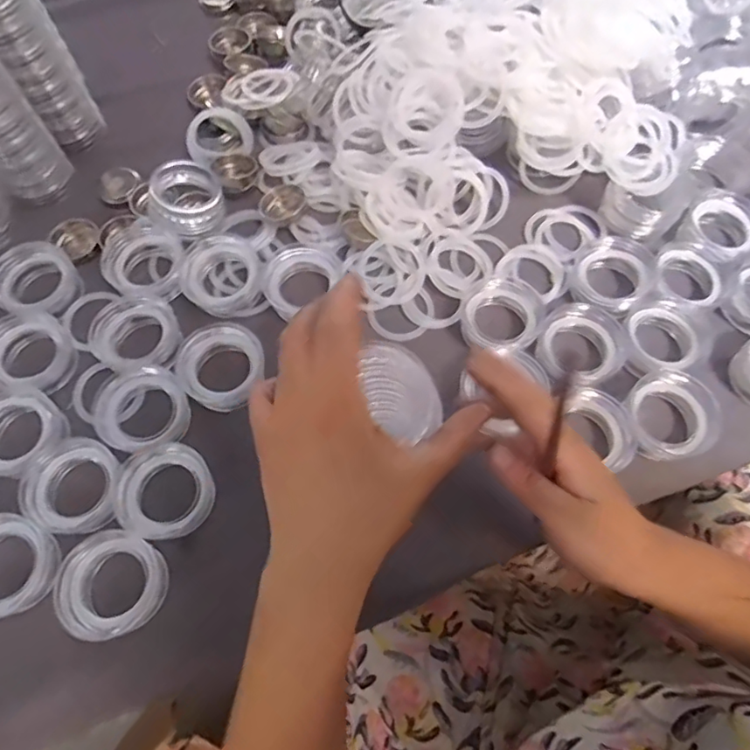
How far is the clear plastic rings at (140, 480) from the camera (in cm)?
41.6
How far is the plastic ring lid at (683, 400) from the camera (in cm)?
43.7
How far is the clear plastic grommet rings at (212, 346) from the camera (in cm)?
44.3
